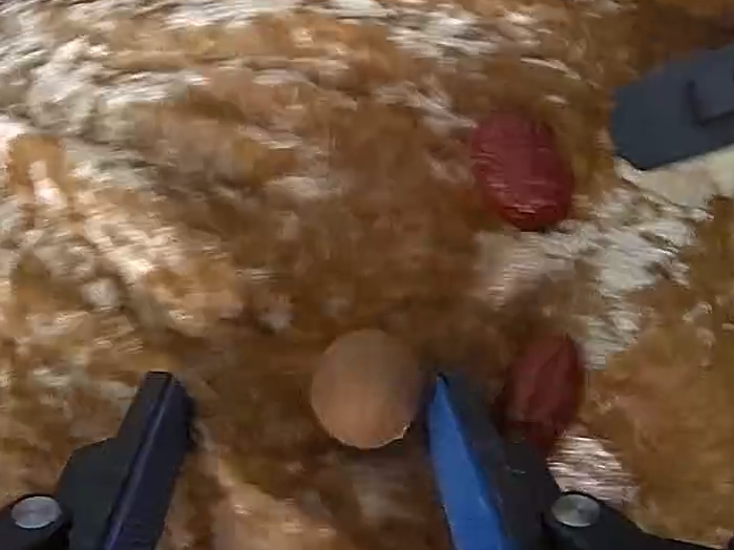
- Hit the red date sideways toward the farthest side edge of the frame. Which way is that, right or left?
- left
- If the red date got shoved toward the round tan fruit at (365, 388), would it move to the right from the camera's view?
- no
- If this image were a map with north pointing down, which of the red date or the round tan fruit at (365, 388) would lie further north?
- the round tan fruit
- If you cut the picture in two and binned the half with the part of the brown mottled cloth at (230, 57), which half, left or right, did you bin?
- left
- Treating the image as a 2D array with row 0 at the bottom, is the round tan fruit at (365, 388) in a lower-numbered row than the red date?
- yes
